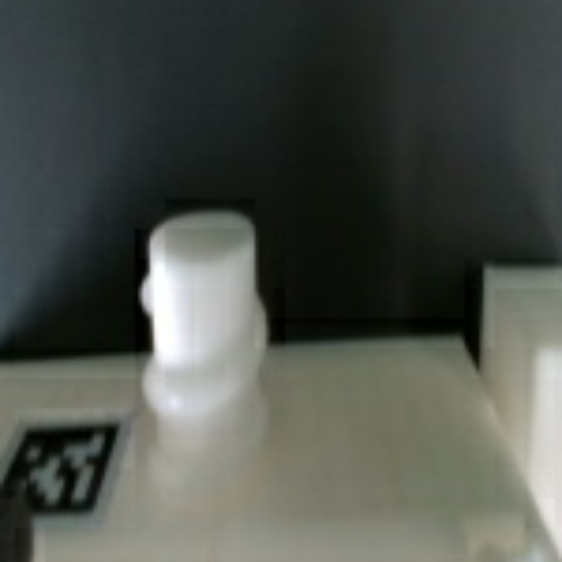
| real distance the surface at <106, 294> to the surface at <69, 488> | 37 mm. |
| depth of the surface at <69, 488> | 113 mm. |
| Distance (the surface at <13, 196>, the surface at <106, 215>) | 21 mm. |
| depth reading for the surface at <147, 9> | 132 mm. |
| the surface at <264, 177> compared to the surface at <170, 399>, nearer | The surface at <170, 399>. |
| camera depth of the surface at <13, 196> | 139 mm. |
